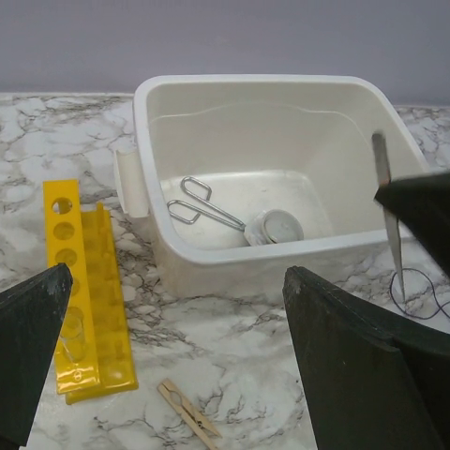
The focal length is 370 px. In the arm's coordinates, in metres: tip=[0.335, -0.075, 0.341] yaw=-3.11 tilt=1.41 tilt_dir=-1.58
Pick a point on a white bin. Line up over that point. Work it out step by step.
White bin: pixel (273, 141)
Spot straight below the gripper: (133, 384)
Gap right in the image ≈ 0.174 m
Gap up in the image ≈ 0.326 m
Image right, in the arm's axes = (cos(yaw), sin(yaw)) = (cos(-3.11), sin(-3.11)) = (-1.000, -0.032)
Image up, in the arm's axes = (-sin(yaw), cos(yaw)) = (0.032, -1.000)
Move = gap right * image right + gap up * image up = 0.174 * (-1.000, -0.032) + 0.326 * (0.032, -1.000) = (-0.164, -0.332) m
Target = tip + move = (0.335, -0.075) + (-0.164, -0.332) = (0.171, -0.407) m
Length of the move = sqrt((-0.164)^2 + (-0.332)^2) = 0.370 m
Lined up before moving (within 0.02 m)? 0.370 >= 0.02, so no
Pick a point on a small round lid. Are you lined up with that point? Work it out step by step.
Small round lid: pixel (281, 227)
Spot straight below the gripper: (133, 384)
Gap right in the image ≈ 0.191 m
Gap up in the image ≈ 0.206 m
Image right, in the arm's axes = (cos(yaw), sin(yaw)) = (cos(-3.11), sin(-3.11)) = (-1.000, -0.032)
Image up, in the arm's axes = (-sin(yaw), cos(yaw)) = (0.032, -1.000)
Move = gap right * image right + gap up * image up = 0.191 * (-1.000, -0.032) + 0.206 * (0.032, -1.000) = (-0.184, -0.212) m
Target = tip + move = (0.335, -0.075) + (-0.184, -0.212) = (0.151, -0.287) m
Length of the move = sqrt((-0.184)^2 + (-0.212)^2) = 0.281 m
Lined up (within 0.02 m)? 0.281 >= 0.02, so no
